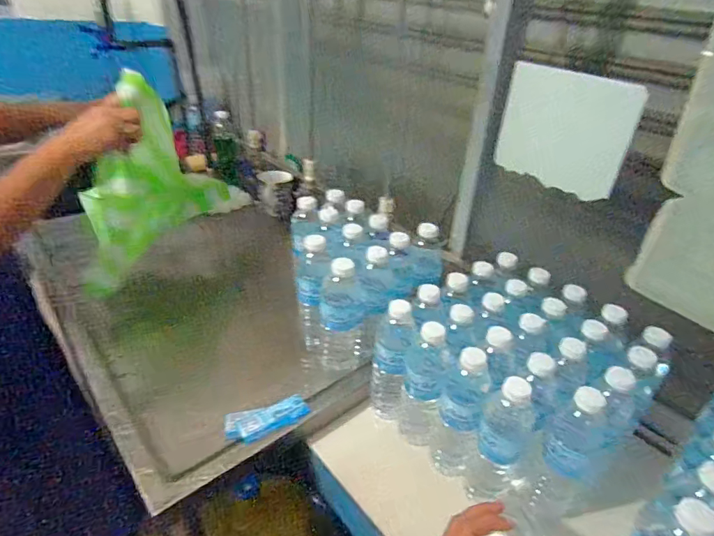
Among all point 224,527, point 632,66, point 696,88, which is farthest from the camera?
point 224,527

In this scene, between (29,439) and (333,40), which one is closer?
(29,439)

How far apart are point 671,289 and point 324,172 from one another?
965 mm

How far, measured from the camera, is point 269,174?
3.870ft

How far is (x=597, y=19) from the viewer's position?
76.1 centimetres

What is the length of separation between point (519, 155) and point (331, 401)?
0.505 meters

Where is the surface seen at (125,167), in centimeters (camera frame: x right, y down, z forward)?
(-38.1, -16.7, 75.1)

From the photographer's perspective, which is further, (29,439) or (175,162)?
(29,439)

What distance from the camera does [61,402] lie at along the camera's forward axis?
1.058 m

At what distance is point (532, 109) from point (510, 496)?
1.859 ft

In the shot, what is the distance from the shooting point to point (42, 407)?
3.332 ft

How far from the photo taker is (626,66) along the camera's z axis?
2.505 ft

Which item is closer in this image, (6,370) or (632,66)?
(632,66)

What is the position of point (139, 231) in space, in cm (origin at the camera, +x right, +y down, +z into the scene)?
(-39.4, -6.6, 82.3)

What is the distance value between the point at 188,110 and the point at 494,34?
1.008 metres

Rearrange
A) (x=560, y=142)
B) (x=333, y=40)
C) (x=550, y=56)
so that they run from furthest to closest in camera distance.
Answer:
(x=333, y=40)
(x=550, y=56)
(x=560, y=142)

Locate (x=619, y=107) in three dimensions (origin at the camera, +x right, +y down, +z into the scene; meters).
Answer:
(0.355, -0.216, 0.579)

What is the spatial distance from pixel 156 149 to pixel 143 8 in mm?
1186

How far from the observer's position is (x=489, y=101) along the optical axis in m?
0.719

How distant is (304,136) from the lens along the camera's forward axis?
1.349 meters

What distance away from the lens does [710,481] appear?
1.343ft

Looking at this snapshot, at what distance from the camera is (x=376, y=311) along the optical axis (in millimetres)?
681

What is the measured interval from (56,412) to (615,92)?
49.87 inches
